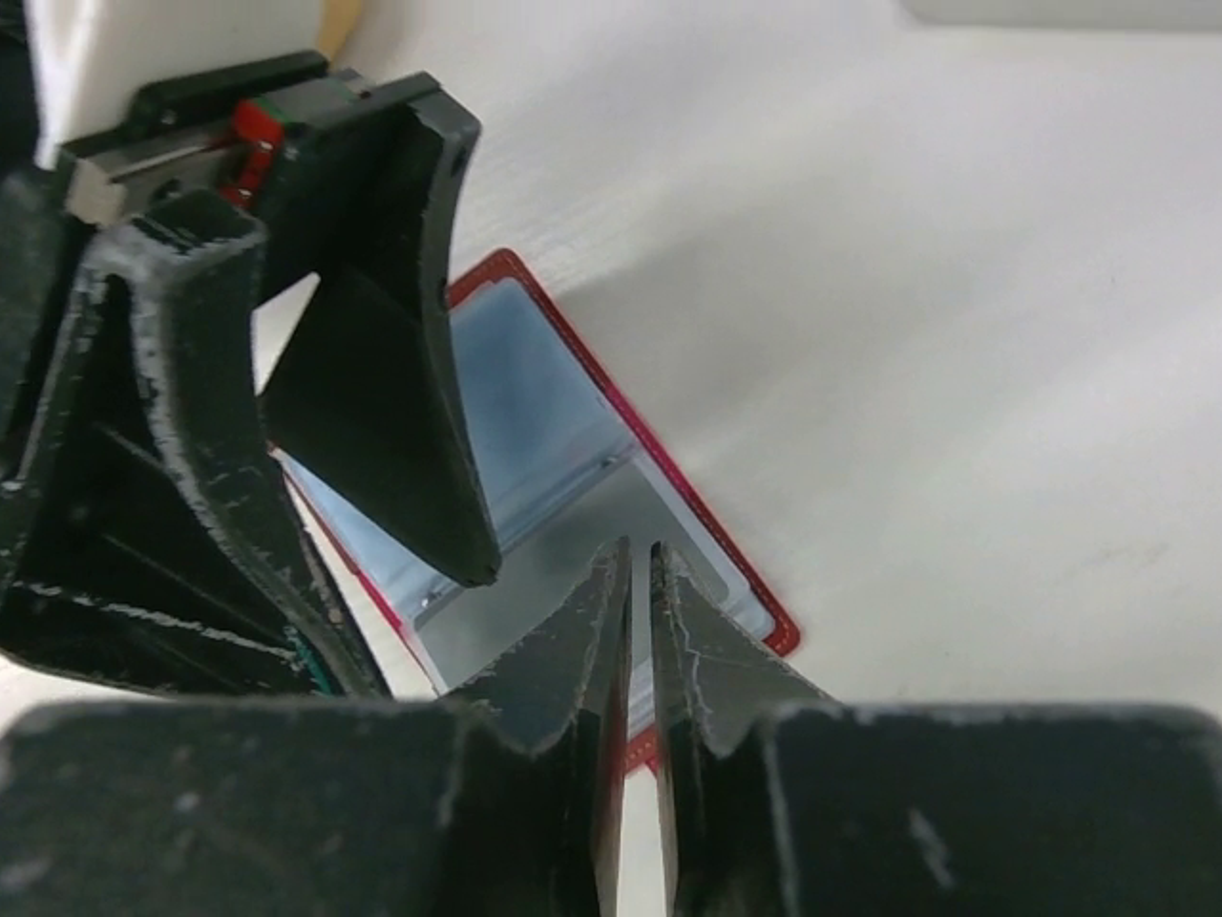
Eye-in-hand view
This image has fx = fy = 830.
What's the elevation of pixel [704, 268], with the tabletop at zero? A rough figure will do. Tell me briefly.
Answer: Measured up from the tabletop, pixel [704, 268] is at 0 cm.
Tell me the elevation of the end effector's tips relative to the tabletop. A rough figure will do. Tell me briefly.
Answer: The tool tip's height over the tabletop is 11 cm.
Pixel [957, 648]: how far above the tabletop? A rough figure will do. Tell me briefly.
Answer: Relative to the tabletop, the height of pixel [957, 648] is 0 cm.
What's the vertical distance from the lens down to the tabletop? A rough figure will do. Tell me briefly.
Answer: The lens's height over the tabletop is 26 cm.
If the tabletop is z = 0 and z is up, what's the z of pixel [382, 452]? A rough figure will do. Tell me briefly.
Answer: Relative to the tabletop, the height of pixel [382, 452] is 6 cm.
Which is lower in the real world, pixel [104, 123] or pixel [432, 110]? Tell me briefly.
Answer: Of pixel [104, 123] and pixel [432, 110], pixel [432, 110] is lower.
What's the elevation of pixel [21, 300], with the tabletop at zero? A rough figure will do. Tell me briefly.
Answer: Measured up from the tabletop, pixel [21, 300] is at 15 cm.
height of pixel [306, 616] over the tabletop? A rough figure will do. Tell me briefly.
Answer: Relative to the tabletop, the height of pixel [306, 616] is 11 cm.
